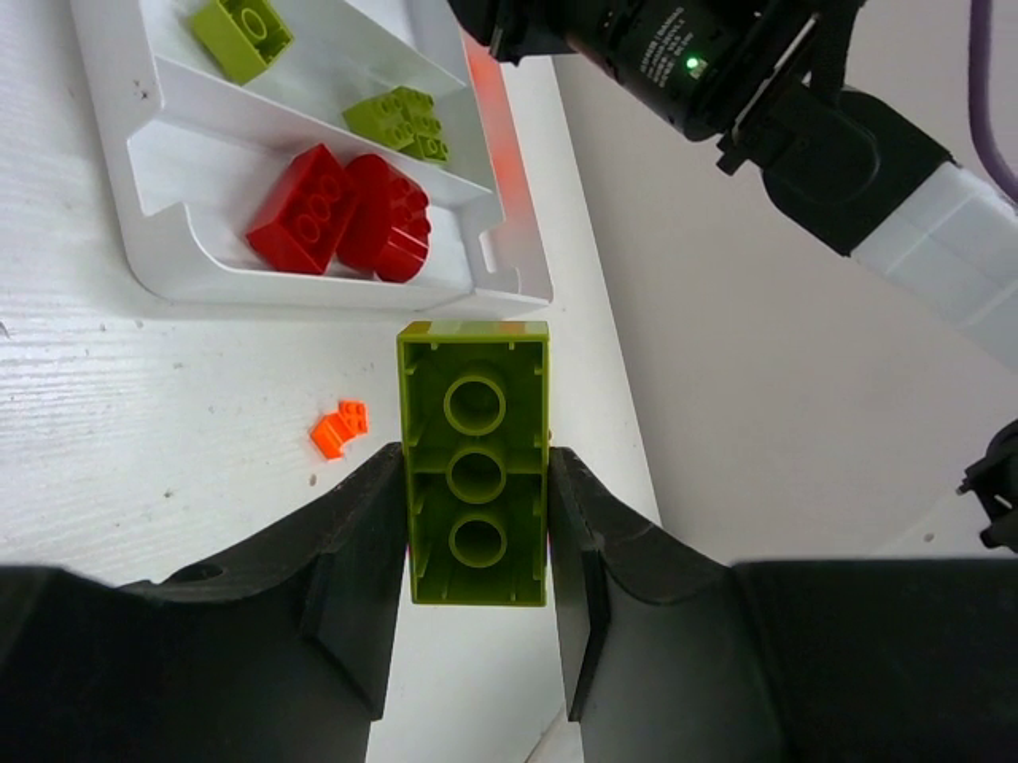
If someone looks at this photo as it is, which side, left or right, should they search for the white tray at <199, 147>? left
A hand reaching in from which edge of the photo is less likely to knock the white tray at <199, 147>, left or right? right
